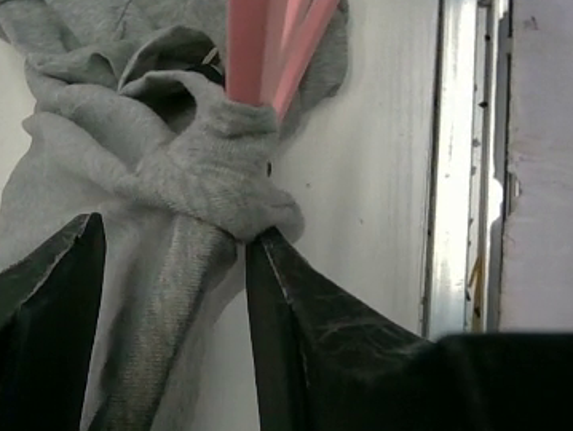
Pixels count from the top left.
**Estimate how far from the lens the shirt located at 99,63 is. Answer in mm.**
The camera is 354 mm from the shirt located at 99,63.

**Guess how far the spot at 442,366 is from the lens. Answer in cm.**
Depth: 3.8 cm.

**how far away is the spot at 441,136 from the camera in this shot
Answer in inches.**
Roughly 15.3 in from the viewpoint.

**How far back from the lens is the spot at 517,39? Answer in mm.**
Roughly 385 mm from the viewpoint.

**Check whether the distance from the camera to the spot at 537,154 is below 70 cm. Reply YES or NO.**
YES

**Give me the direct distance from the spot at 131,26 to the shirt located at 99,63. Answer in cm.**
Roughly 3.4 cm in a straight line.

